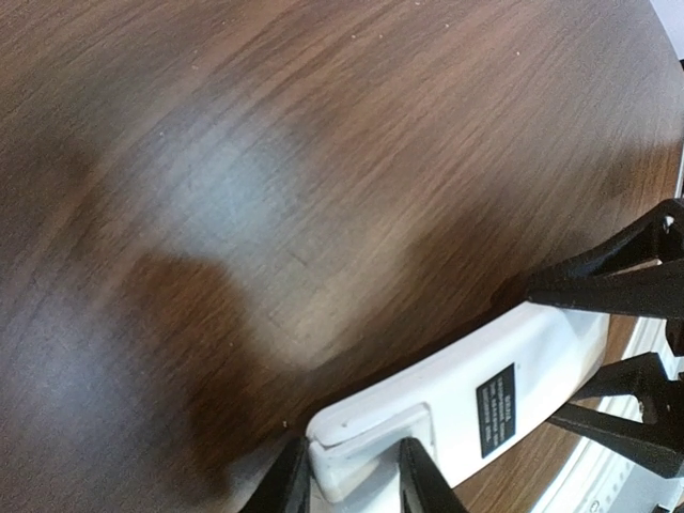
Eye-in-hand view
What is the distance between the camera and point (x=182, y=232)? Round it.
Estimated at 9 centimeters.
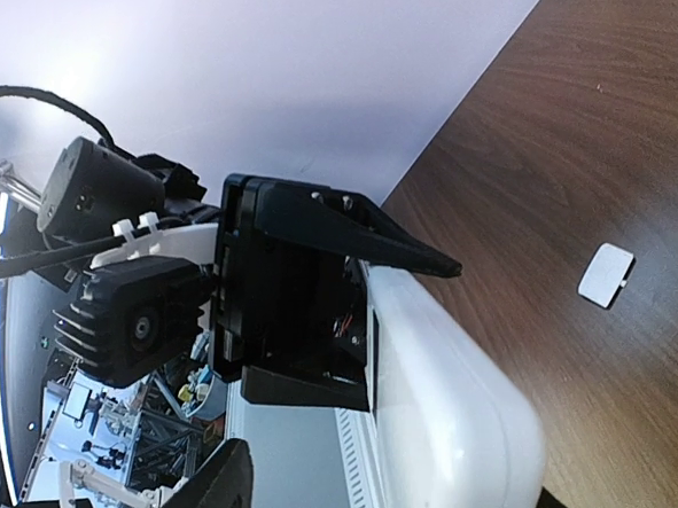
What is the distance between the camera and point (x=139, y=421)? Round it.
Estimated at 274 centimeters.
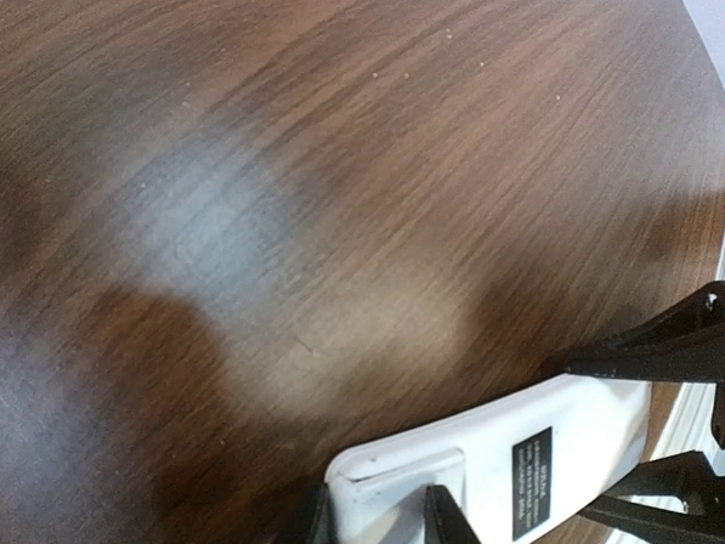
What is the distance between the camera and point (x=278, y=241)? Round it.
Estimated at 9 centimeters.
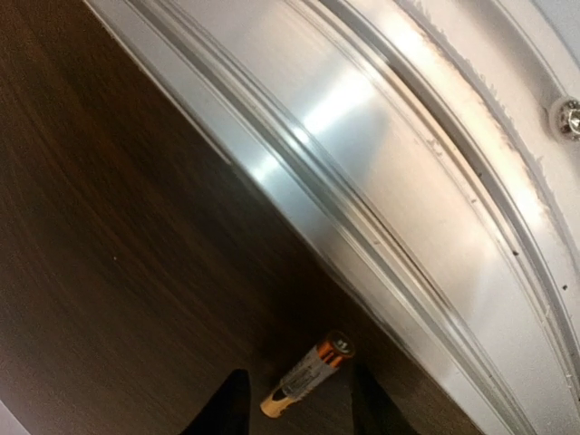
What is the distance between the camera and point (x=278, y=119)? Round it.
Estimated at 7 centimeters.
